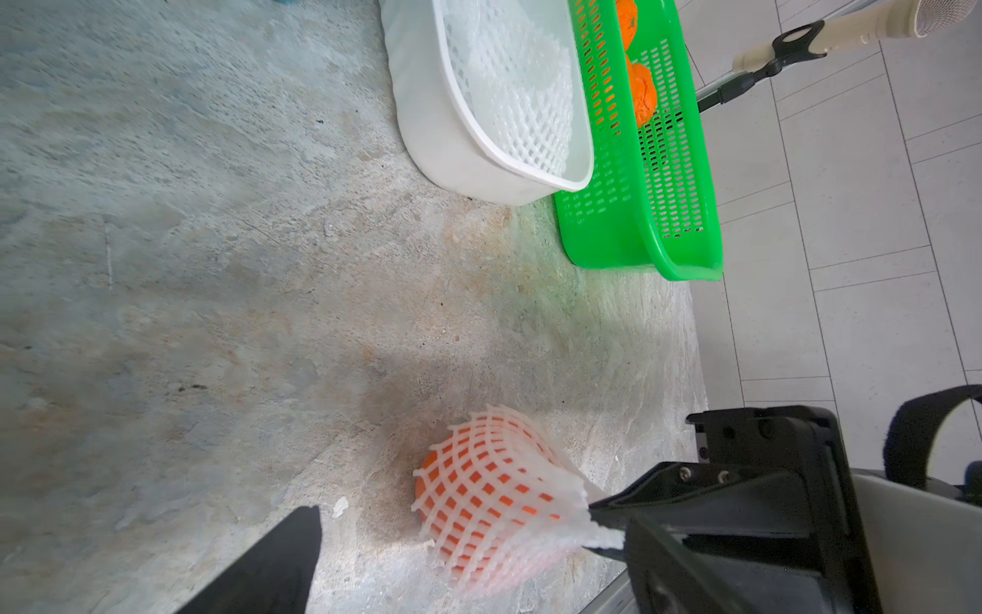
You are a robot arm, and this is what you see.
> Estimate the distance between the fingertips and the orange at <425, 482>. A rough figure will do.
about 9 cm
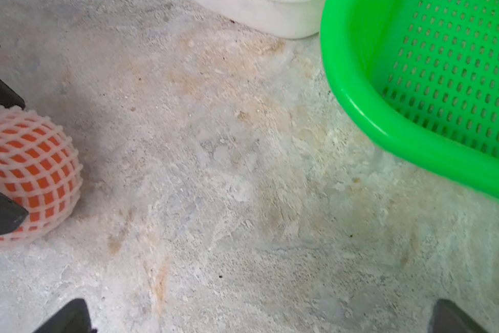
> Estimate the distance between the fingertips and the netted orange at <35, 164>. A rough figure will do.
about 18 cm
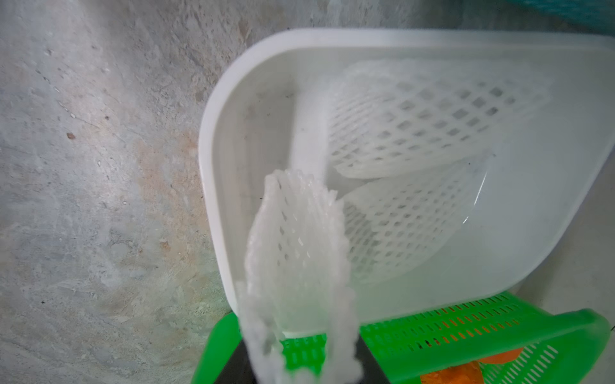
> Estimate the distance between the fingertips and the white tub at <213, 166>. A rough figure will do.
about 8 cm
